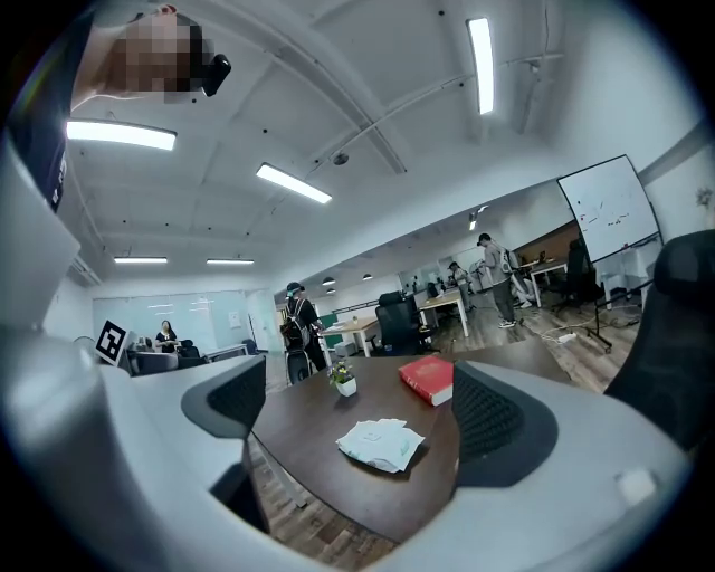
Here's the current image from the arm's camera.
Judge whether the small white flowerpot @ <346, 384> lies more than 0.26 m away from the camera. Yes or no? yes
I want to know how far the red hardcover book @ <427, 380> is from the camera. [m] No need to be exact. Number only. 0.5
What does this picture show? A wide-angle view from a gripper shows a dark table with a red book, a small potted plant and a white soft pack on it, in a large office-like room with several people.
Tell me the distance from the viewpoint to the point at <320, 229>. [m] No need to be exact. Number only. 4.3
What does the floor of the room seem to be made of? It looks like wood or wood-effect planks.
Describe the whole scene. The camera looks between two dark gripper fingers at a dark brown table holding a few items, with black office chairs nearby. Behind it is a bright open room with desks, a whiteboard on a stand and long ceiling lights. Several people are standing or sitting around the room, and one person with a blurred face is close to the camera at the upper left.
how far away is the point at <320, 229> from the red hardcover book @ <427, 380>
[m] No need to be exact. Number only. 4.3
